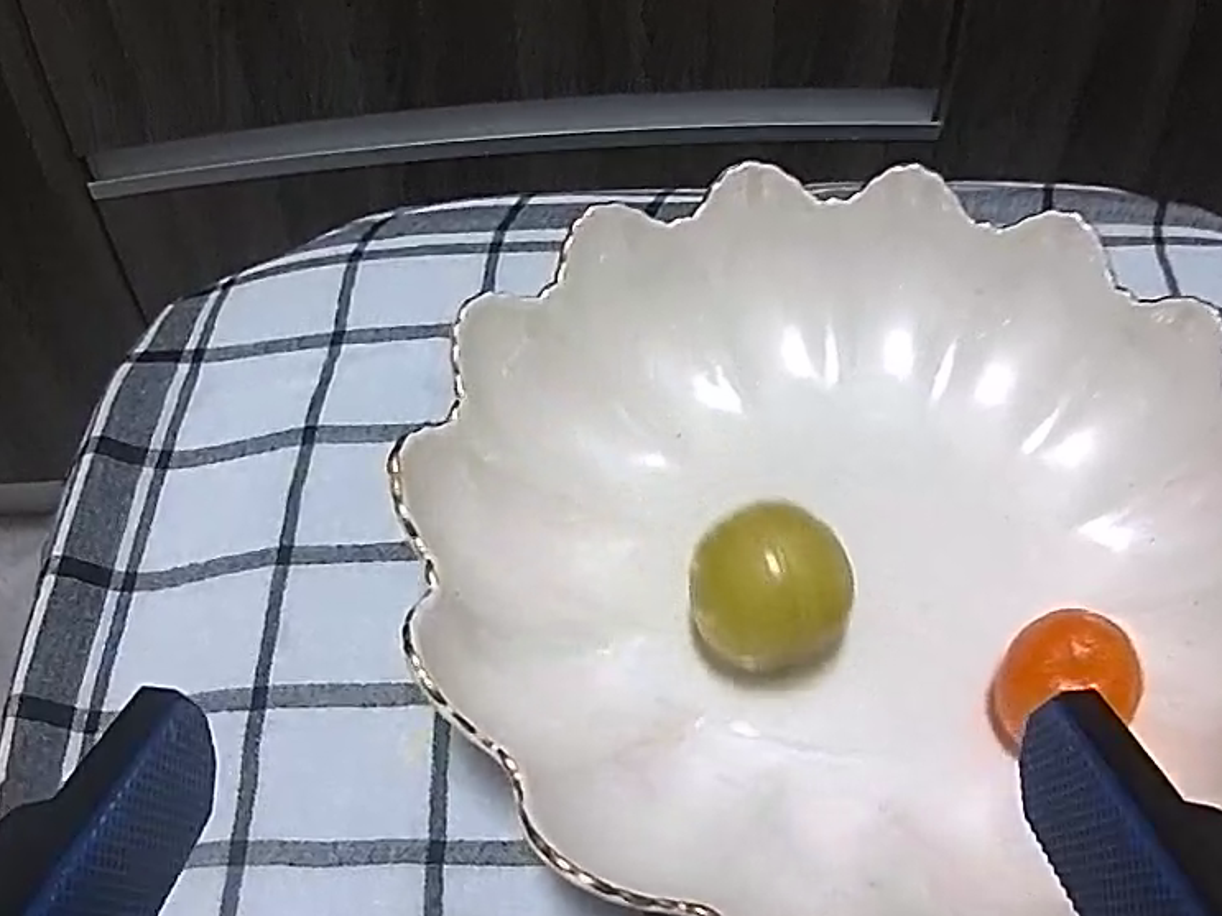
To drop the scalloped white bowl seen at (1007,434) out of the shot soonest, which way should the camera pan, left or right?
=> Left
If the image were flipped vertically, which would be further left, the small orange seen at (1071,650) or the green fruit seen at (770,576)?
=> The green fruit
